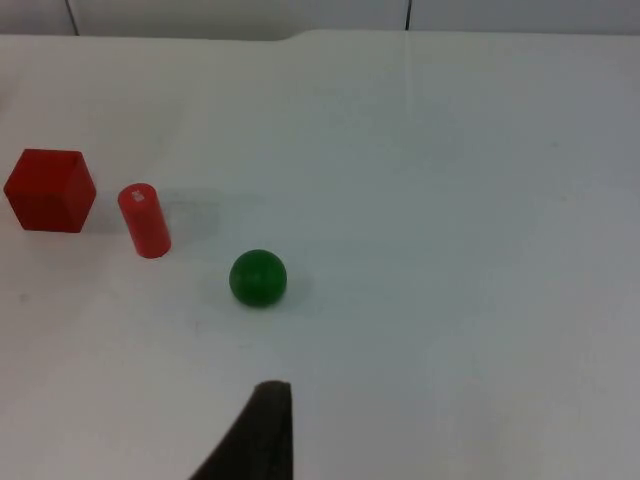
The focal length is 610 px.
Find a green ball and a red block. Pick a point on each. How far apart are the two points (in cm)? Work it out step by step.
Green ball: pixel (258, 274), depth: about 44.9 cm
Red block: pixel (50, 190), depth: about 48.4 cm
Difference in the image plane: about 17.9 cm
Depth difference = 48.4 - 44.9 = 3.5 cm
Total distance = sqrt(difference in the image plane^2 + depth difference^2) = sqrt(17.9^2 + 3.5^2) = 18.2 cm
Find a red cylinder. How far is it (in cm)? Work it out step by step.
Pixel: (138, 202)
Opposite edges: (128, 226), (162, 215)
Apparent span = sqrt((162 - 128)^2 + (226 - 215)^2) = 36 px
Actual span: about 2.7 cm
Depth = focal length * actual span / apparent span = 610 * 2.7 / 36 = 45.8 cm
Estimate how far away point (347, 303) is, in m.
0.475
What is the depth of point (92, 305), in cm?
47.2
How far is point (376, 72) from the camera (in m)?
0.676
